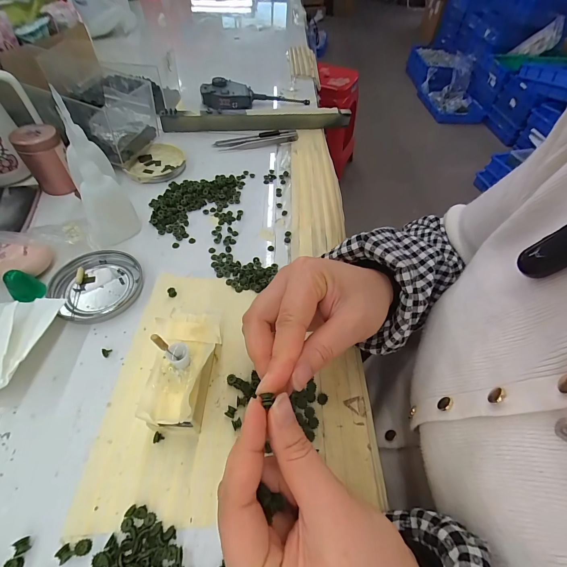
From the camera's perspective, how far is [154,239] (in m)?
0.325

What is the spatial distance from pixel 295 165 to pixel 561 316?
0.343 m

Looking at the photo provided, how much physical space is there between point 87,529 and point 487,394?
256 millimetres

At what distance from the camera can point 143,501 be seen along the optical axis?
0.624 ft

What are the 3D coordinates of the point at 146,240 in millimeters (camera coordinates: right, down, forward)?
(-148, -46, 323)

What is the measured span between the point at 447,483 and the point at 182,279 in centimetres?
26.4

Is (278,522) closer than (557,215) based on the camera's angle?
Yes

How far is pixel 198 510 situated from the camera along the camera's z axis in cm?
19.0

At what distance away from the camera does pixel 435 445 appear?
0.201 metres

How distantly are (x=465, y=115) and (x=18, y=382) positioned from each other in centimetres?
284.3

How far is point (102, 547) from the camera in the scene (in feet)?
0.575

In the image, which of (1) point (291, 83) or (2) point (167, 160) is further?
(1) point (291, 83)

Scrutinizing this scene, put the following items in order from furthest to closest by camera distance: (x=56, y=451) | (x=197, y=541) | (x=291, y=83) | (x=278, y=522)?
(x=291, y=83) → (x=56, y=451) → (x=197, y=541) → (x=278, y=522)

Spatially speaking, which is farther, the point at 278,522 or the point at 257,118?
the point at 257,118

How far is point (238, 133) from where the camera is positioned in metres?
0.474

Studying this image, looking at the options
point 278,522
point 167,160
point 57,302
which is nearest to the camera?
point 278,522

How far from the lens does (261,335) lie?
0.597ft

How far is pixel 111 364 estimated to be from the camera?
0.242 meters

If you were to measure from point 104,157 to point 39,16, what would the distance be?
34.1 centimetres

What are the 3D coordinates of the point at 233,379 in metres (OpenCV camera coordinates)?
(-0.039, 0.075, 0.234)

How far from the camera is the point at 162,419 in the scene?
0.617 feet

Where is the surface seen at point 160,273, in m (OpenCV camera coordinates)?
(-0.123, -0.010, 0.299)

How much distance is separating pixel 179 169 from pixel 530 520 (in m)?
0.445
